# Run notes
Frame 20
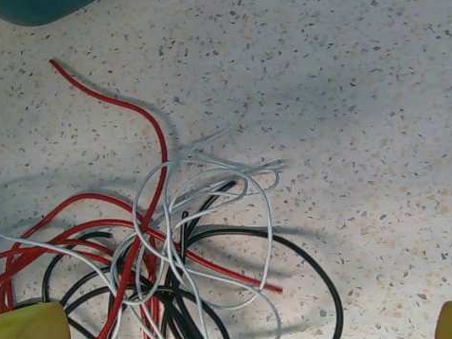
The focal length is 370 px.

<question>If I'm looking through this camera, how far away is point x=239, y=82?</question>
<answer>~21 cm</answer>
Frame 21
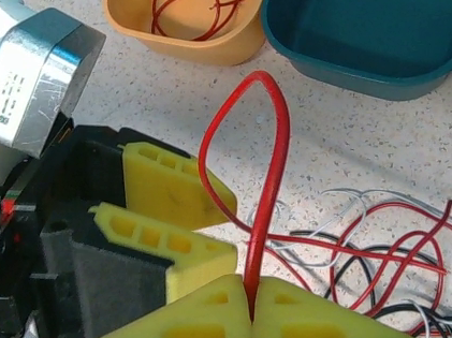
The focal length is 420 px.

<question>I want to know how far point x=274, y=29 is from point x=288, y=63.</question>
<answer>~5 cm</answer>
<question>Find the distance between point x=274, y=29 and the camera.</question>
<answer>~34 cm</answer>
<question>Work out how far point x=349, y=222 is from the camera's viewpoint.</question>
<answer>~34 cm</answer>
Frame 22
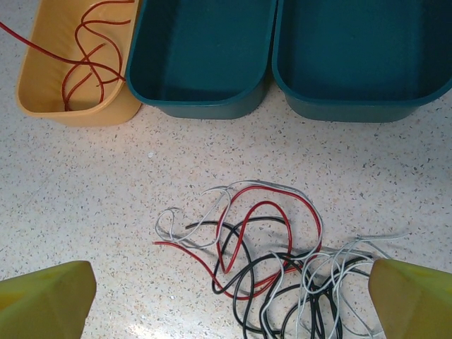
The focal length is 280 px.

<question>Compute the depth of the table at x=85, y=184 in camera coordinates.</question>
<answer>~37 cm</answer>
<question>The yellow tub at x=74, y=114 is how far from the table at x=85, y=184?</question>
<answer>~10 cm</answer>
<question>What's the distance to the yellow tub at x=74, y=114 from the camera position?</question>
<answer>~32 cm</answer>
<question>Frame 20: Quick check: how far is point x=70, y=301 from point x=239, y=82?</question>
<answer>~17 cm</answer>
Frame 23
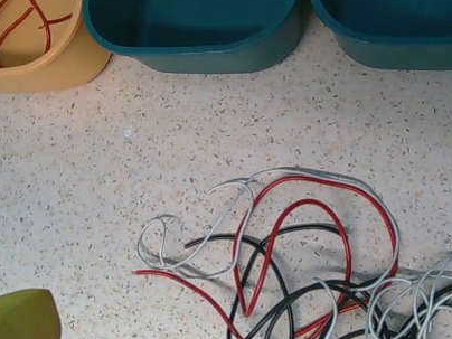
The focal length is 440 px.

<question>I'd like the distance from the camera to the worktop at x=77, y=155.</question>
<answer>~38 cm</answer>
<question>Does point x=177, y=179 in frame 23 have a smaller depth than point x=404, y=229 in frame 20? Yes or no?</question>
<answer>no</answer>
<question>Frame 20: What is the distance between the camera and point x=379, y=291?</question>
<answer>~18 cm</answer>
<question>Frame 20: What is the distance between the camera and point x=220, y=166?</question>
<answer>~21 cm</answer>
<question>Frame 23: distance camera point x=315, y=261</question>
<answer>~30 cm</answer>
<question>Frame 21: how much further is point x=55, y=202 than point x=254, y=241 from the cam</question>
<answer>~8 cm</answer>
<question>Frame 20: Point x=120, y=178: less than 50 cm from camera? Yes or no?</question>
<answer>yes</answer>
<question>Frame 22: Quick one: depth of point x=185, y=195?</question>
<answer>~33 cm</answer>
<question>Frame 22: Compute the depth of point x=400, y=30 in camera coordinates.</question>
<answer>~31 cm</answer>
